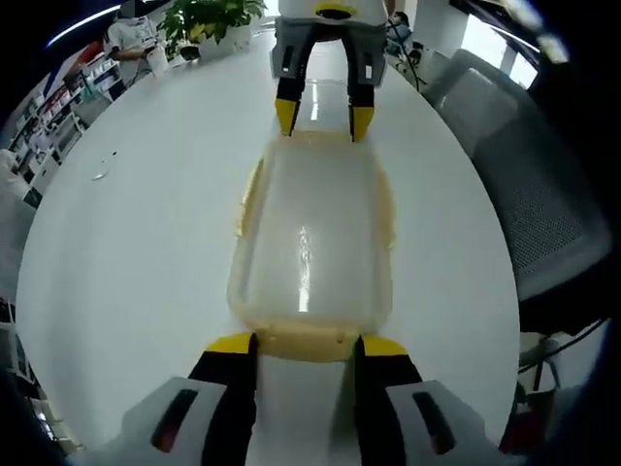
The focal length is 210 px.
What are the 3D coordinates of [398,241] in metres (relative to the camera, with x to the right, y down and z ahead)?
(0.073, 0.001, 0.155)

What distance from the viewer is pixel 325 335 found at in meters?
0.117

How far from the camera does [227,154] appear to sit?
196mm

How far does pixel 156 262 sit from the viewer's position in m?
0.143

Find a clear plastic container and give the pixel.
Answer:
(310,233)

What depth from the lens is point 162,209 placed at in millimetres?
167

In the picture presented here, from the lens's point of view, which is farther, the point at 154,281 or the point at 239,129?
the point at 239,129

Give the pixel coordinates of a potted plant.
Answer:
(209, 14)

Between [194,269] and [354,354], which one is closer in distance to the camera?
[354,354]

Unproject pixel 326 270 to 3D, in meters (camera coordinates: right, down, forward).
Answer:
(0.013, 0.021, 0.144)

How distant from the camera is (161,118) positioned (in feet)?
0.843

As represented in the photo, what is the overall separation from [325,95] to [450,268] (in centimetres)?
28.9

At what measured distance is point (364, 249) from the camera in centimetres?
15.1

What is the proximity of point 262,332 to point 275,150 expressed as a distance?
0.554 ft

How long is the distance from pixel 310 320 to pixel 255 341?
0.038m

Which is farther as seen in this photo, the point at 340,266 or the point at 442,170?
the point at 442,170

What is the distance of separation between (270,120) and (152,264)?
209 mm

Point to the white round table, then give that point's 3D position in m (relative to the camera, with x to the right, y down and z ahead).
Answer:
(136, 253), at (-0.164, 0.013, 0.146)

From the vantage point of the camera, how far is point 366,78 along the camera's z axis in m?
0.133

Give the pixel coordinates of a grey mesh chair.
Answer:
(529,205)

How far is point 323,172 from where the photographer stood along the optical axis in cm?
18.3
